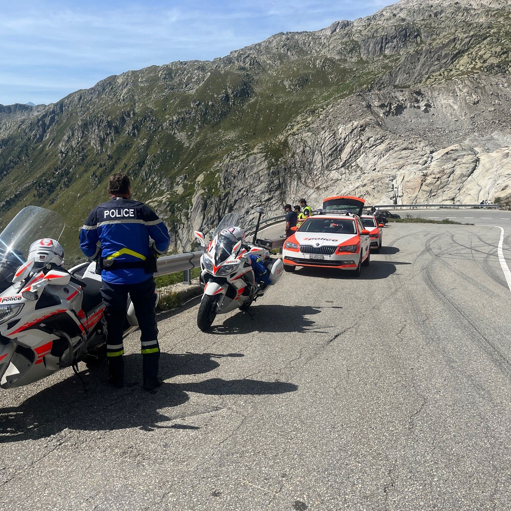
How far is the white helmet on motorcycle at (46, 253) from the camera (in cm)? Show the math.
Edge pixels: (28, 252), (64, 252)
Physical size ≈ 33.3 cm
Size in pixels = 64 - 28 = 36 px
Focal length ≈ 460 px
Depth = focal length · physical size / size in pixels = 460 · 33.3 / 36 = 425.5 cm
